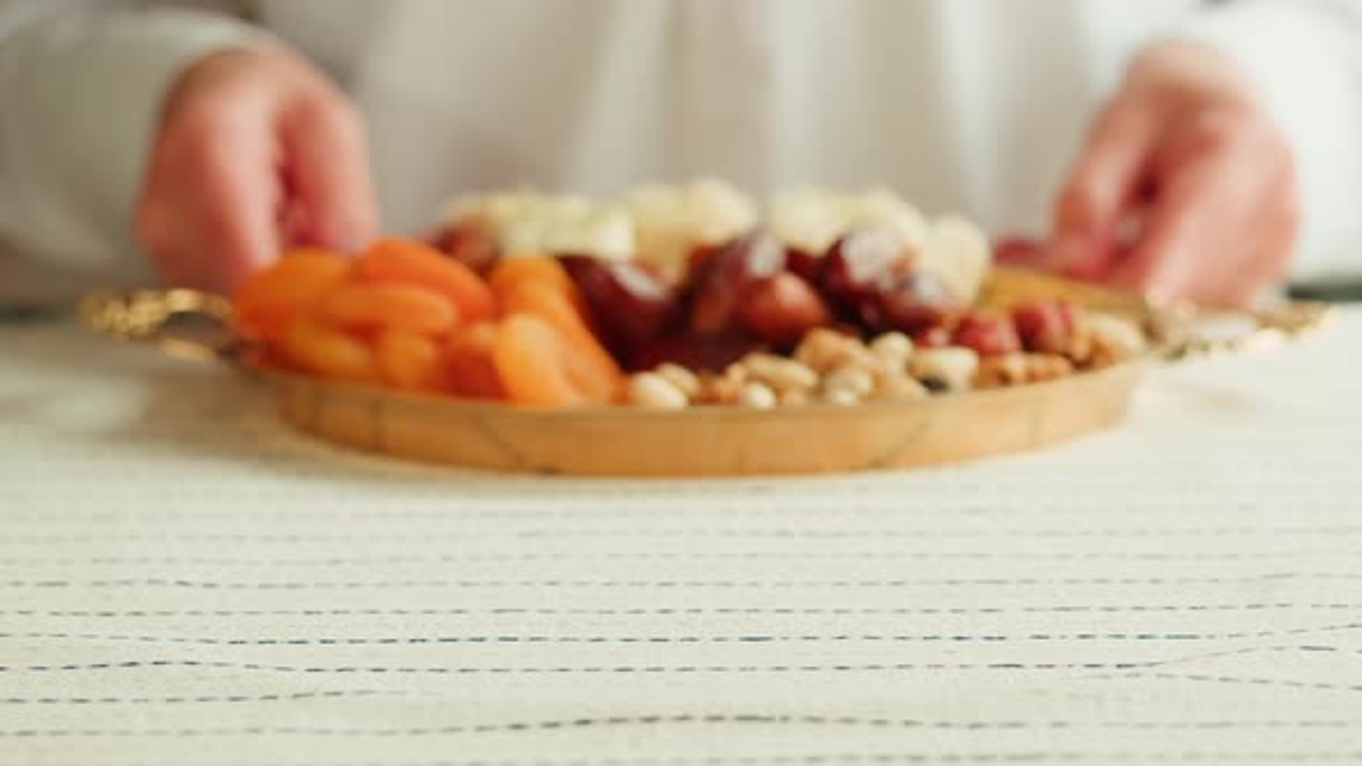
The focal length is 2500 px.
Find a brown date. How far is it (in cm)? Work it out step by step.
Location: (624, 301)
Opposite edges: (559, 257), (665, 331)
Size in pixels = √((665 − 559)² + (331 − 257)²) = 129 px
Actual size ≈ 4.2 cm
Distance = focal length × actual size / size in pixels = 2500 × 4.2 / 129 = 81.4 cm
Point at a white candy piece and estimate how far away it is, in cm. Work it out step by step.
Location: (548, 224)
Opposite edges: (446, 208), (633, 236)
Size in pixels = √((633 − 446)² + (236 − 208)²) = 189 px
Actual size ≈ 7.0 cm
Distance = focal length × actual size / size in pixels = 2500 × 7.0 / 189 = 92.6 cm
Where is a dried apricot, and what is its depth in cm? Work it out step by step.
Location: (428, 275)
Opposite edges: (365, 252), (495, 301)
Size in pixels = √((495 − 365)² + (301 − 252)²) = 139 px
Actual size ≈ 4.4 cm
Distance = focal length × actual size / size in pixels = 2500 × 4.4 / 139 = 79.1 cm
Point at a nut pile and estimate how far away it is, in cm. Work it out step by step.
Location: (894, 368)
Opposite edges: (626, 395), (1143, 340)
Size in pixels = √((1143 − 626)² + (395 − 340)²) = 520 px
Actual size ≈ 15.8 cm
Distance = focal length × actual size / size in pixels = 2500 × 15.8 / 520 = 76.0 cm
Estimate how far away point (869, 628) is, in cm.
61.1
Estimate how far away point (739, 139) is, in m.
1.15
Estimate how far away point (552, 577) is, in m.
0.65
